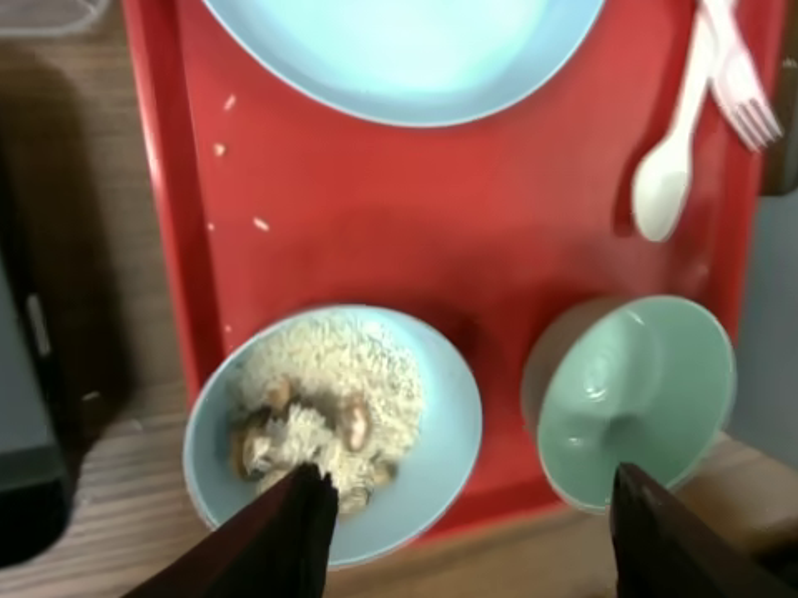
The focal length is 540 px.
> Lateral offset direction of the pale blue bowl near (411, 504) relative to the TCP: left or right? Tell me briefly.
Looks like left.
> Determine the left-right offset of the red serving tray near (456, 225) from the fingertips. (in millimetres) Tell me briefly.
Roughly 8 mm left.
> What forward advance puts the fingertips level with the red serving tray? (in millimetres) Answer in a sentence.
The red serving tray is 178 mm ahead.
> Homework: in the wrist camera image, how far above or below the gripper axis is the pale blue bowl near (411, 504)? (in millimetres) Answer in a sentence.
It's 122 mm down.
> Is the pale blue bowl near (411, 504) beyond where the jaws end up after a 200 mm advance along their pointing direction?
nope
